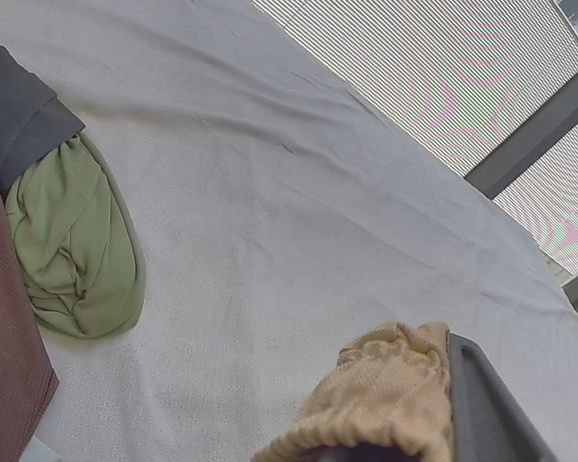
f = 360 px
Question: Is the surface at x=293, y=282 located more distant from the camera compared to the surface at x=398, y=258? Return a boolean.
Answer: false

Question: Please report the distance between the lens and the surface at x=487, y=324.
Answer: ~59.4 cm

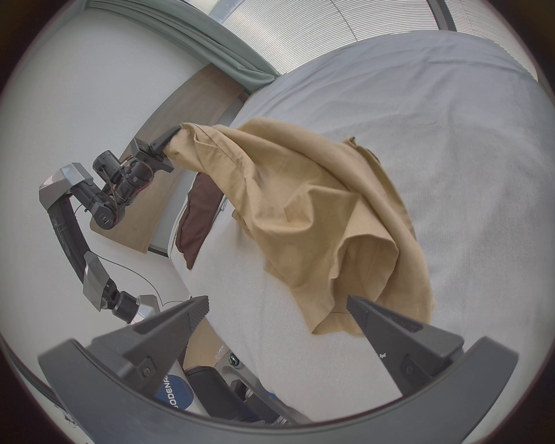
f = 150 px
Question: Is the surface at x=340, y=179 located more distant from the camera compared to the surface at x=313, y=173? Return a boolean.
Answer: false

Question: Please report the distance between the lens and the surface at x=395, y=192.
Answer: ~12.5 cm

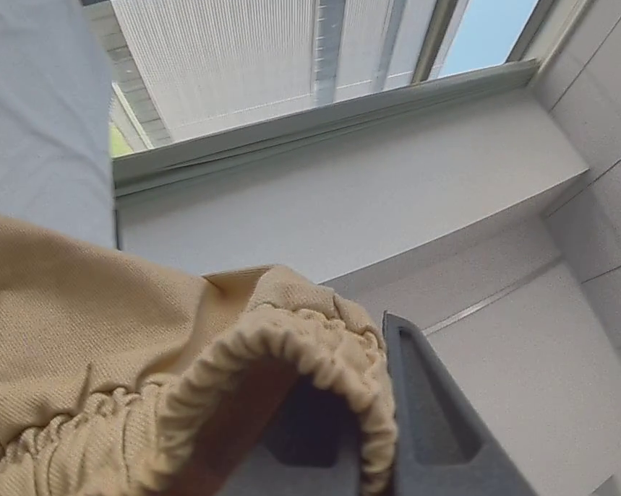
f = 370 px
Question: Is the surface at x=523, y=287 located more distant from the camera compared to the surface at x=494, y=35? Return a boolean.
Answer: true

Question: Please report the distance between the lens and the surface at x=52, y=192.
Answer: ~76.1 cm

